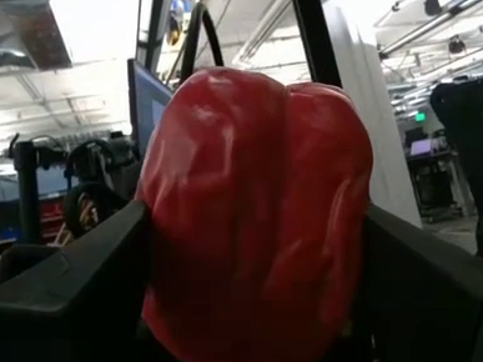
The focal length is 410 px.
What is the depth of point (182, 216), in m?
0.096
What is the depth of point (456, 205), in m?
4.452
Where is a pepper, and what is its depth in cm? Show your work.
Location: (253, 192)
Endpoints: (151, 211), (360, 235)
Apparent size = √((360 − 151)² + (235 − 211)²) = 210 px
Physical size ≈ 5.0 cm
Distance = focal length × physical size / apparent size = 410 × 5.0 / 210 = 9.8 cm
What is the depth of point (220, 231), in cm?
9.6
